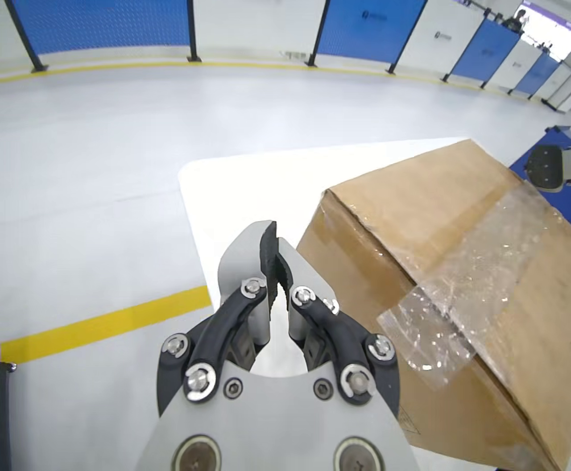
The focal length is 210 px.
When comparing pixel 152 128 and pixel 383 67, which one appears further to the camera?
pixel 383 67

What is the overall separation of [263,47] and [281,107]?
1.042 meters

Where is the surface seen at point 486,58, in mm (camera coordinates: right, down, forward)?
(3724, -3229, 3296)

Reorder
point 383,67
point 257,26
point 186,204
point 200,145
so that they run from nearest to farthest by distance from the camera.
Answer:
point 186,204, point 200,145, point 257,26, point 383,67

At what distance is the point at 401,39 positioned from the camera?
106.65 inches

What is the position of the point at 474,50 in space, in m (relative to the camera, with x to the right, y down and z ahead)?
(3.309, -3.185, 3.124)

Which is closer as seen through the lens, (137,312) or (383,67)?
(137,312)

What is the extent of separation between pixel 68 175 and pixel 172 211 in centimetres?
64.1

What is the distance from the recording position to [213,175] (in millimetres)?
379

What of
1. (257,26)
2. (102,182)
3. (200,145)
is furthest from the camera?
(257,26)

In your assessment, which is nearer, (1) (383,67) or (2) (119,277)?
(2) (119,277)

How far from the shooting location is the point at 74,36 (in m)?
1.601

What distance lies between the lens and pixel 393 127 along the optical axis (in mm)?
2161

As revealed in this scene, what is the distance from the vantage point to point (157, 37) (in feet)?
6.200

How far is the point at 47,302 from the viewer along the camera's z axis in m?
0.794

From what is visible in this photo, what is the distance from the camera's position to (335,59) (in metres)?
2.679

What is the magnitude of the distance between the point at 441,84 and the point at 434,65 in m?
0.318

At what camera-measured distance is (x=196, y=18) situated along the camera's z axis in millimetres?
1881

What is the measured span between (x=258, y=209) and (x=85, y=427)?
93.3 centimetres

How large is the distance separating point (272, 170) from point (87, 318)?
0.937m

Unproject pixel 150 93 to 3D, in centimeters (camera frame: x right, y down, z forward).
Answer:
(-104.3, -121.1, 168.1)

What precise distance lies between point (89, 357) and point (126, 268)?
1.199 ft

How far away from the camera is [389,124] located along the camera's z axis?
85.58 inches
